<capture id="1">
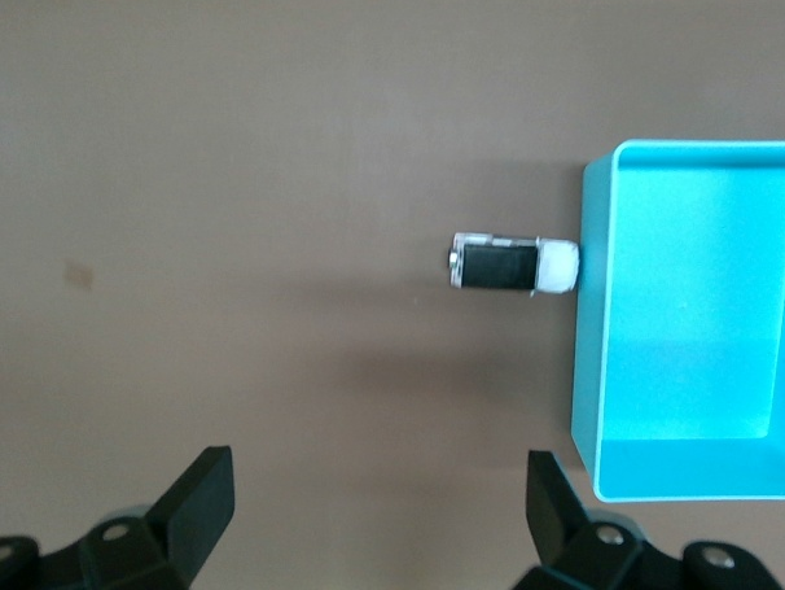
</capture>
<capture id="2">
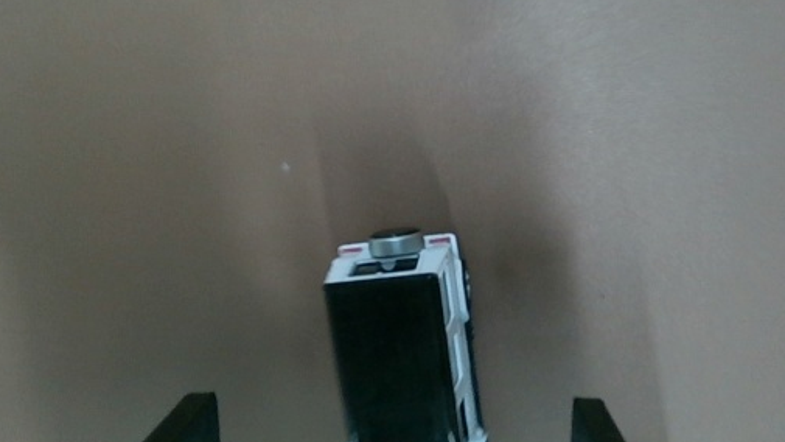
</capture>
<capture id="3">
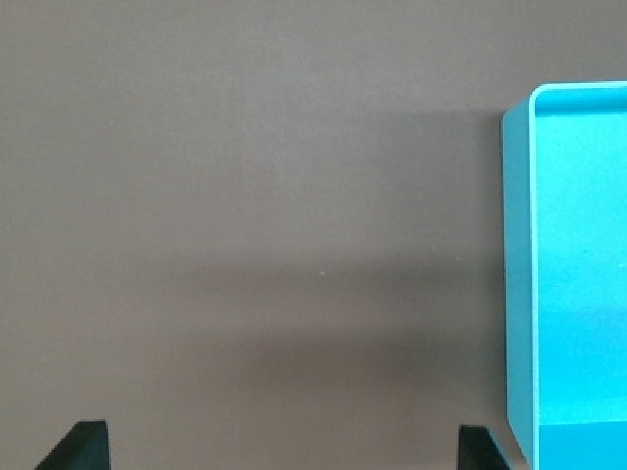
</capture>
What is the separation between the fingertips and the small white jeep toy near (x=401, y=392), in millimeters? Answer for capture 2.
46 millimetres
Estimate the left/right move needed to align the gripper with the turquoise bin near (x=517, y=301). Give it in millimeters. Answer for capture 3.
Right: 173 millimetres
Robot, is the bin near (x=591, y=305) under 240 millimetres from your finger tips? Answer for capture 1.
No
